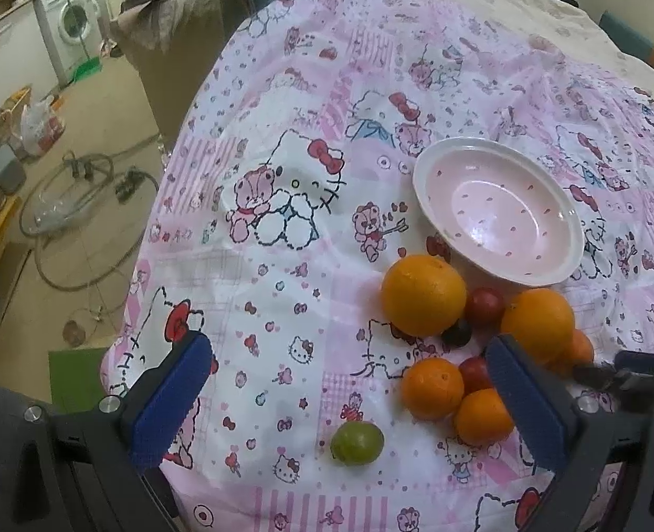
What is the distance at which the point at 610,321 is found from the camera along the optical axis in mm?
221

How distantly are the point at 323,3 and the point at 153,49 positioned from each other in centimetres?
43.7

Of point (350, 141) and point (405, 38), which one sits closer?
point (350, 141)

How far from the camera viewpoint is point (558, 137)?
0.37m

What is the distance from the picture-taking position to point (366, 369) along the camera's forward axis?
0.22 meters

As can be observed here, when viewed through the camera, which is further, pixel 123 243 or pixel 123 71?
pixel 123 71

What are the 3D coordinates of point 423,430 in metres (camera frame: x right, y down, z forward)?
(0.064, 0.114, 0.194)

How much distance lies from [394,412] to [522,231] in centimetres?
22.8

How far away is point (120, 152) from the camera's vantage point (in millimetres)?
1067

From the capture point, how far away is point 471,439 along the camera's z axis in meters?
0.17

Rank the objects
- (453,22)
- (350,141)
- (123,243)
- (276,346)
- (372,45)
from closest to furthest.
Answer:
(276,346) → (350,141) → (372,45) → (453,22) → (123,243)

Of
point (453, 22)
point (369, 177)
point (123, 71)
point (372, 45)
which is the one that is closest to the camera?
point (369, 177)

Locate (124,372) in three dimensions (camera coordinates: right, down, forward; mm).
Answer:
(-173, 94, 227)

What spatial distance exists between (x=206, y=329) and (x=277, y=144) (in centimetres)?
19.1

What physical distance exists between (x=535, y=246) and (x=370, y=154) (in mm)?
197

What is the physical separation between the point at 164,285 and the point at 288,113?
22.2 cm

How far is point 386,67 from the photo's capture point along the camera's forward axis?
1.462 feet

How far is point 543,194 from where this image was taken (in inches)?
12.22

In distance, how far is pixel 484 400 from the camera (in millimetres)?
178

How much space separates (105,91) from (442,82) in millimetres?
1975

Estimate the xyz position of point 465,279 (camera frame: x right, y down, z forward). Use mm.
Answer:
(118, 13, 259)

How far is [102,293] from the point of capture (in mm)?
767
